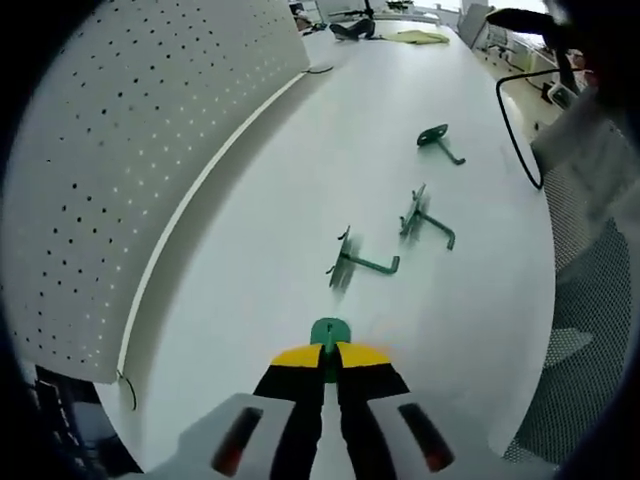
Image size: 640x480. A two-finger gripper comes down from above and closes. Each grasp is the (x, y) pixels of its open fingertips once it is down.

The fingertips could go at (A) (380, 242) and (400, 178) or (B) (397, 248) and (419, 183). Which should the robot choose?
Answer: B

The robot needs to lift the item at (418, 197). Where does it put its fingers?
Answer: [[392, 205], [429, 220]]

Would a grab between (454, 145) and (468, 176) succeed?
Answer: No

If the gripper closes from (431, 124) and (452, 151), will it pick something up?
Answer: Yes

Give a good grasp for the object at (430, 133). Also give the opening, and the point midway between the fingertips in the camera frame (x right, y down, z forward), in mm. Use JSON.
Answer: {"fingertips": [[428, 127], [440, 152]], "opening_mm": 46, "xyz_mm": [114, -110, 181]}

